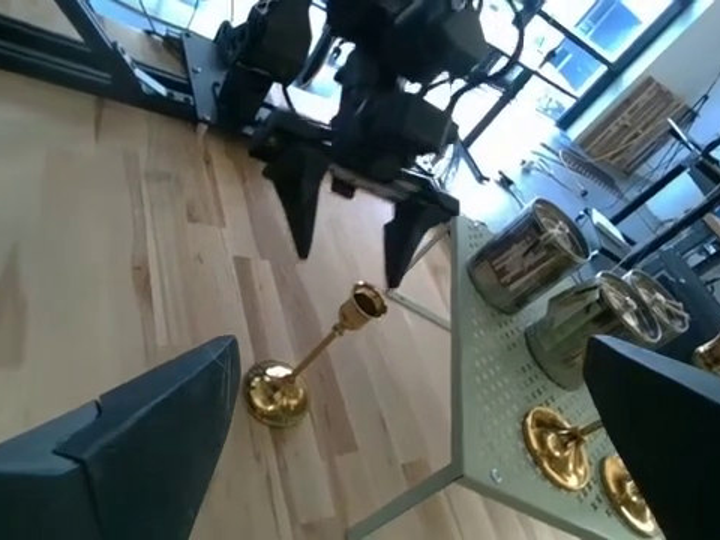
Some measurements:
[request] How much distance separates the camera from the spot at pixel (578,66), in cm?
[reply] 490.9 cm
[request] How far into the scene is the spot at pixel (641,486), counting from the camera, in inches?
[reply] 3.4 in
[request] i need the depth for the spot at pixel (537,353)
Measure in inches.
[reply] 17.7 in
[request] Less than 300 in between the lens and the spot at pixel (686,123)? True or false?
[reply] true
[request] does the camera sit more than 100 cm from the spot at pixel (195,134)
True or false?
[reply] false
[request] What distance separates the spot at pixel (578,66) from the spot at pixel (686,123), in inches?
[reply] 52.4 in
